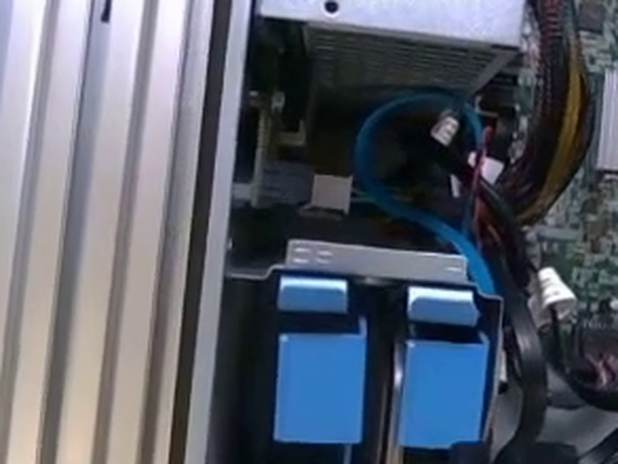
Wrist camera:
1. Please give distance of the spot at <448, 370> from pixel <290, 13>. Roughly is fine.
0.09 m
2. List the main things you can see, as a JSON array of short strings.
["ridged metal panel", "metal box with a vented side", "blue plastic parts", "blue cable", "black cables", "bundle of black and yellow wires", "green circuit board"]
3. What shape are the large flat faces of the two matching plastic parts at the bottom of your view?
They are roughly rectangular.
4. The spot at <448, 370> is how far from the camera? Roughly is fine.
0.20 m
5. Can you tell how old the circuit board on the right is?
No, I can't tell the board's age from a photo.
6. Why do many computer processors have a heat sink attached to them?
A heat sink draws heat away from the processor so it doesn't overheat.
